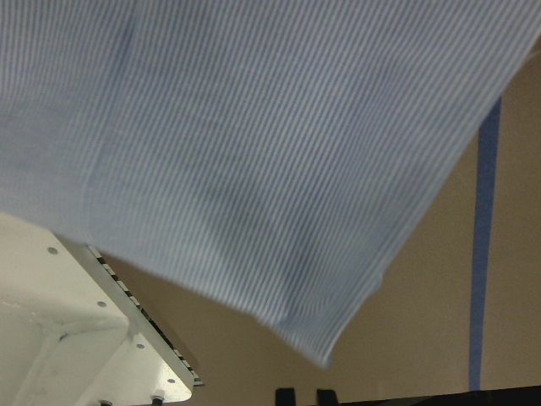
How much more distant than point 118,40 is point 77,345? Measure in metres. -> About 0.124 meters
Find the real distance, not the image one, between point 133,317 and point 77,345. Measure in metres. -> About 0.046 meters
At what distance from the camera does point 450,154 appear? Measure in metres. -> About 0.179 meters
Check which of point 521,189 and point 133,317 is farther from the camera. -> Point 133,317
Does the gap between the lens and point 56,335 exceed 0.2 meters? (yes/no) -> Yes
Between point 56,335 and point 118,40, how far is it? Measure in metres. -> About 0.249 meters
